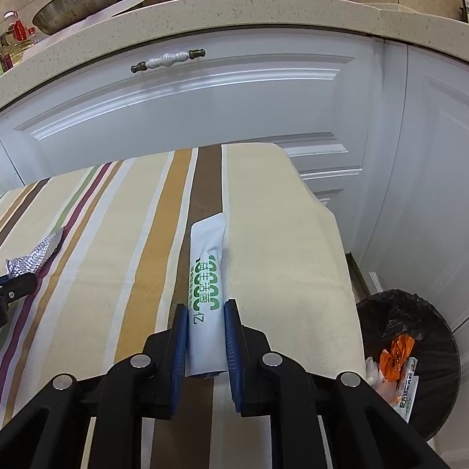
On a mirror-reversed display of this view, which side of the foil wrapper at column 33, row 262 would the white sachet at column 207, row 354 show up on, left or right?
Left
Moving the white sachet at column 207, row 354 only sideways to close the gap with the foil wrapper, does it go right or left?
Left
Suppose the wrist-camera picture is spun 180 degrees. Of the foil wrapper or the white sachet at column 207, row 354, which ends up closer to the image's top?
The white sachet
If you spun the picture half a turn, which of the foil wrapper or the white sachet at column 207, row 354 would sit lower in the frame?
The foil wrapper
